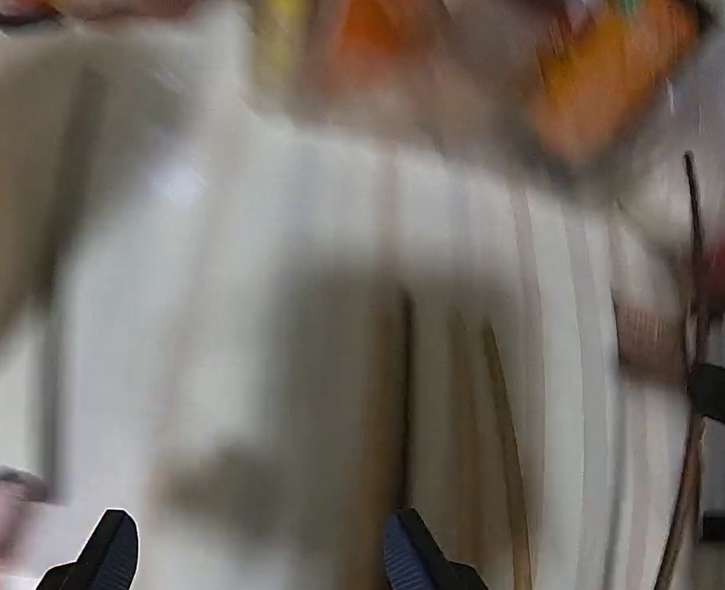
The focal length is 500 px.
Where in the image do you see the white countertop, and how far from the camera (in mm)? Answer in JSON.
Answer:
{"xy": [224, 356], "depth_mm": 195}

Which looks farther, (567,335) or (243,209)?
(567,335)

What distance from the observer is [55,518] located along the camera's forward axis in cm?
14.6

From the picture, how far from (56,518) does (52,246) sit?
123mm

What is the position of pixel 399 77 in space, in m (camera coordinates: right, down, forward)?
(0.023, -0.114, 0.242)

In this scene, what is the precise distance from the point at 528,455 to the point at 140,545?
17.3 cm

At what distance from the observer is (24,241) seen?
0.585 ft

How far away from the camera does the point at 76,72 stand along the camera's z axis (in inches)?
9.66

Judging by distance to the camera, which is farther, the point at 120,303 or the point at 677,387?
the point at 677,387

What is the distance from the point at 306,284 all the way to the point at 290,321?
20mm

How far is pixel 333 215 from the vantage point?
241 millimetres

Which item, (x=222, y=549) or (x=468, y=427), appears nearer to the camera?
(x=222, y=549)

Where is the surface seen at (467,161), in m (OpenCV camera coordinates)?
(0.063, -0.079, 0.279)

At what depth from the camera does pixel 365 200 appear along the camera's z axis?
0.251 metres

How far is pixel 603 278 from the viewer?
27.9 centimetres

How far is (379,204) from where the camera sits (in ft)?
0.828

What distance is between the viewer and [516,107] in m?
0.253

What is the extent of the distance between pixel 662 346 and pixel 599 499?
0.375 ft
